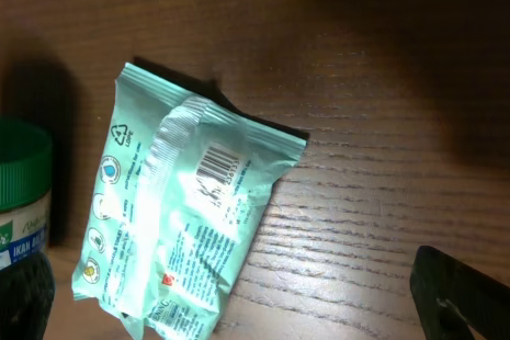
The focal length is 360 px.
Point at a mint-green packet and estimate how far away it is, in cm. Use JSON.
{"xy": [193, 163], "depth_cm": 14.3}
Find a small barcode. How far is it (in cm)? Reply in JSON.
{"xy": [218, 168], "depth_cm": 14.0}
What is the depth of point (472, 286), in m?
0.073
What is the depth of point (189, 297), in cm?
15.9
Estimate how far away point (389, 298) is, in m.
0.145
